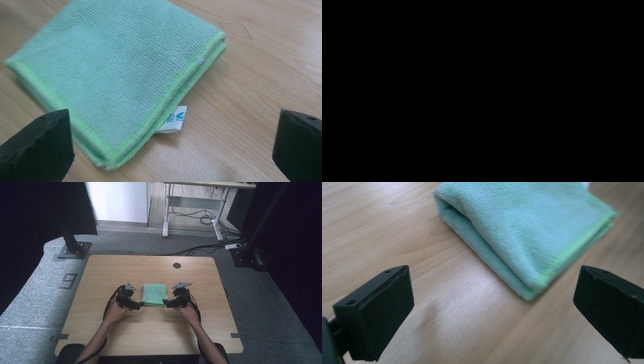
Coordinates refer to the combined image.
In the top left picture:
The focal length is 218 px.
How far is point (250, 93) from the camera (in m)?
0.159
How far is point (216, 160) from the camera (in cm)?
13.7
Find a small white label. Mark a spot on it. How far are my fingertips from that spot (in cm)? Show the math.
Where the fingertips would meet: pixel (170, 117), depth ≈ 11.2 cm
Small white label: pixel (173, 120), depth ≈ 14.0 cm
Ahead = object depth - fingertip depth = 14.0 - 11.2 = 2.8 cm
Right of the fingertips ≈ 0.5 cm
Down from the fingertips ≈ 0.4 cm
Distance = √(ahead² + right² + down²) = √(2.8² + 0.5² + 0.4²) = 2.9 cm
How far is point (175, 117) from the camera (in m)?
0.141
